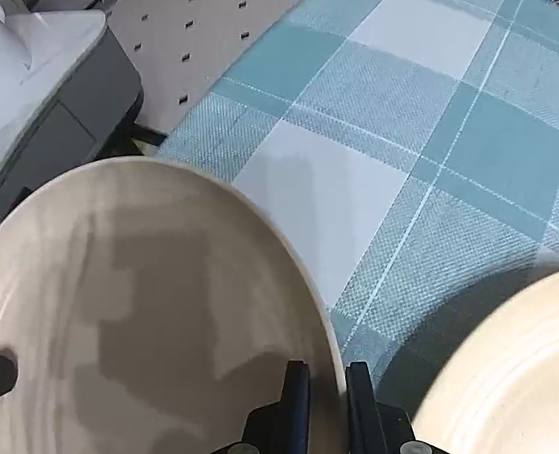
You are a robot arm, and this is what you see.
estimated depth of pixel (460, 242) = 16.7 cm
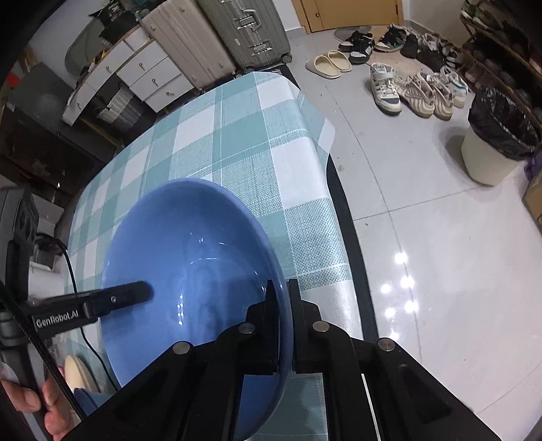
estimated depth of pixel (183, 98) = 123.6 cm
